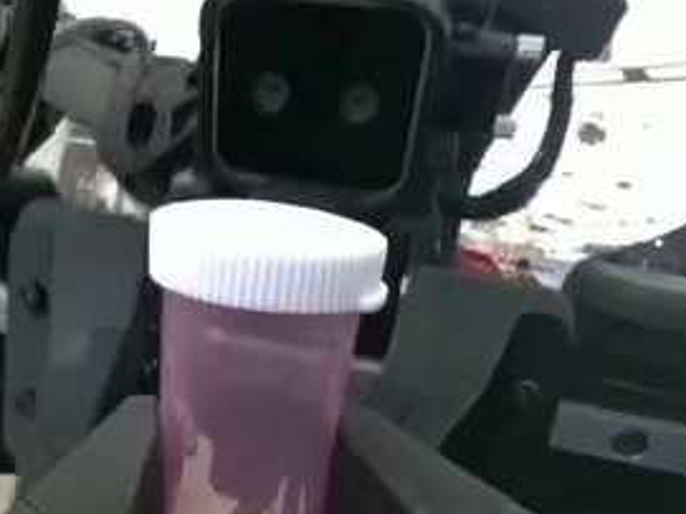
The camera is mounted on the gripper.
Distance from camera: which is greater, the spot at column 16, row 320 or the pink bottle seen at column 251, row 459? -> The spot at column 16, row 320
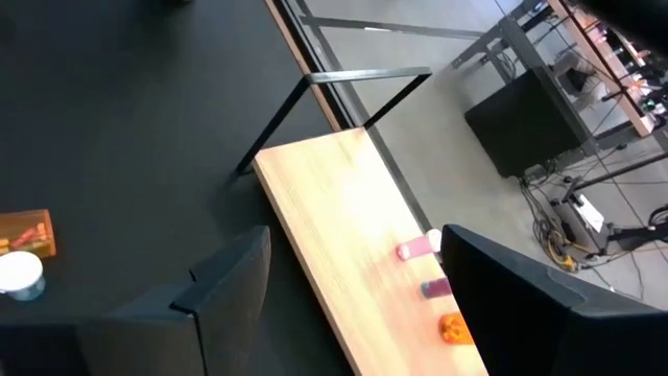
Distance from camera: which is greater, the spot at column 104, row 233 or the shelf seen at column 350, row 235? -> The shelf seen at column 350, row 235
